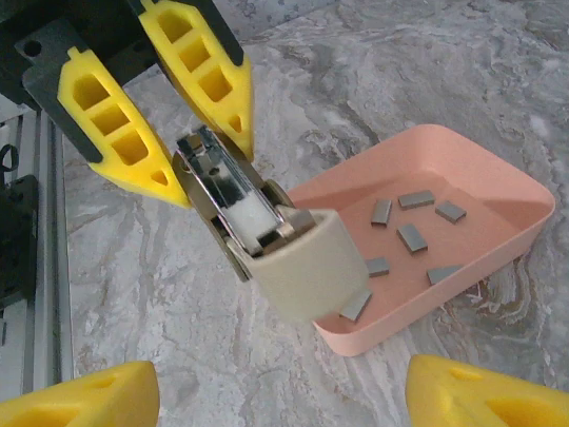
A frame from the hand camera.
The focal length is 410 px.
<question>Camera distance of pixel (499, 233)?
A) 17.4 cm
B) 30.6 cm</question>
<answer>B) 30.6 cm</answer>
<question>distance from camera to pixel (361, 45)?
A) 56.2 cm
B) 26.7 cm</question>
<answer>A) 56.2 cm</answer>
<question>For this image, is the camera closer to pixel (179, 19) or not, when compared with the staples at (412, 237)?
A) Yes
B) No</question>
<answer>A) Yes</answer>
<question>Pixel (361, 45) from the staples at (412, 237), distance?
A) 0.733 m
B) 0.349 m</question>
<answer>B) 0.349 m</answer>
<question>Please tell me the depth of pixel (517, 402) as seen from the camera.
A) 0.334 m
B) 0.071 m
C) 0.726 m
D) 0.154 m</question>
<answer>B) 0.071 m</answer>
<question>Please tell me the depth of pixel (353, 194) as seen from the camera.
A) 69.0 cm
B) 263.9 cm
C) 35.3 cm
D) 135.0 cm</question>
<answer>C) 35.3 cm</answer>
